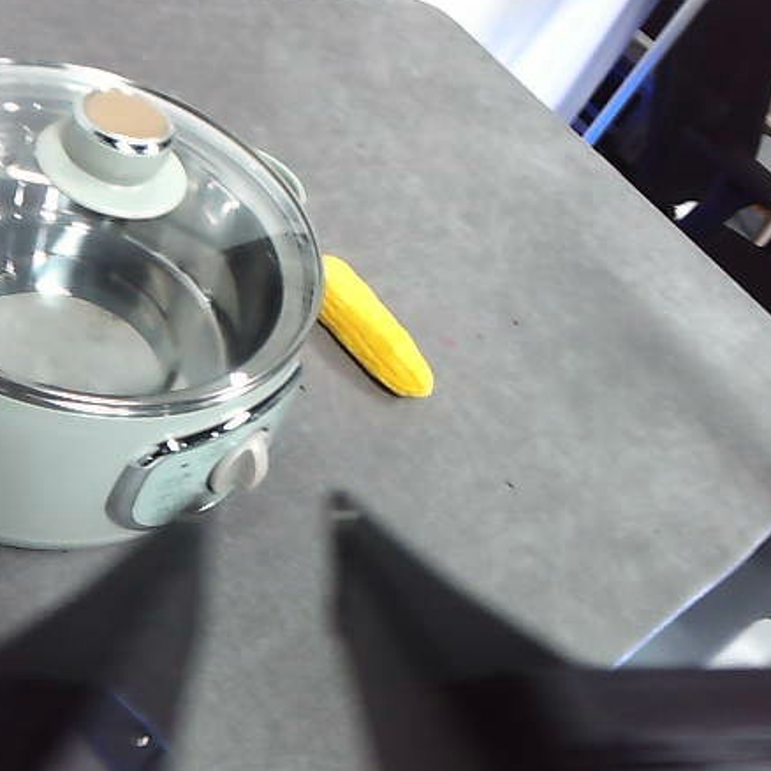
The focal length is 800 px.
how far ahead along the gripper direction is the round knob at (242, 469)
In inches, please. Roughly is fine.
Close to 9 inches.

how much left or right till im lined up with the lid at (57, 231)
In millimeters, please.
About 124 millimeters to the left, I think.

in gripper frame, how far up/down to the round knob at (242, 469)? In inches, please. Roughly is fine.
Move 5 inches down.

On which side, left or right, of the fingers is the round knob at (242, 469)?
I'm going with left.

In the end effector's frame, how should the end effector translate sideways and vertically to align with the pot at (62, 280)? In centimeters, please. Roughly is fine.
It's 13 centimeters to the left and 6 centimeters down.

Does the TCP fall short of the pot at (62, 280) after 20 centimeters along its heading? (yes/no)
yes

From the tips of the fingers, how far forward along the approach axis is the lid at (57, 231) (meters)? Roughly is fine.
Something like 0.35 meters.

